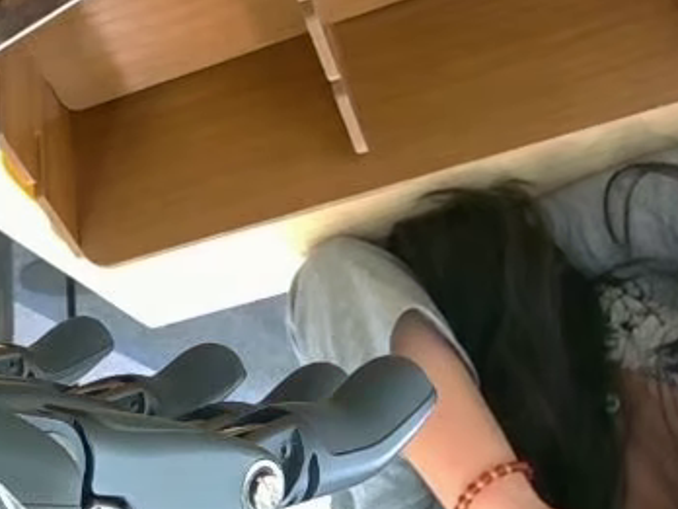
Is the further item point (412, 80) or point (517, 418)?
point (517, 418)

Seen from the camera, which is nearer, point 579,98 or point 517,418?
point 579,98

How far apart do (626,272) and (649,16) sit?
0.346 meters

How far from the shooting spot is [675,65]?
0.771 feet

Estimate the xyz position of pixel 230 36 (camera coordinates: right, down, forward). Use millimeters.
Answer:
(-34, -69, 262)

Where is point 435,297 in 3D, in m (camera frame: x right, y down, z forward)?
(0.057, 0.026, 0.551)

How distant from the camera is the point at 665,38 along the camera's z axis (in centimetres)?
23.9

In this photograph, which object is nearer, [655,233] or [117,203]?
[117,203]

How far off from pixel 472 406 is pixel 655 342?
134 millimetres

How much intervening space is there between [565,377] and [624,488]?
0.069 metres

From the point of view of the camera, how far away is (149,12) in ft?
0.822

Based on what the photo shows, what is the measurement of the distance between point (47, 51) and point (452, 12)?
0.413 ft

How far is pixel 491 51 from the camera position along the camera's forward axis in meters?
0.249

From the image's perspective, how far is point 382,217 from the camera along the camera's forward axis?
0.578 m

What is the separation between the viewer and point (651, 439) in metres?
0.531

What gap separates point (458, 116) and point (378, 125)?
2.2 centimetres

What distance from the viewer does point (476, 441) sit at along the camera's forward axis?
0.474 meters

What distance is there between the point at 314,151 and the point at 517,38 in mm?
65

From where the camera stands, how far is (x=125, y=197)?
0.260 metres

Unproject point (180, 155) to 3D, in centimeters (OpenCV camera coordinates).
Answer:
(-5.0, -3.1, 26.1)

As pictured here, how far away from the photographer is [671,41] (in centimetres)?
23.8
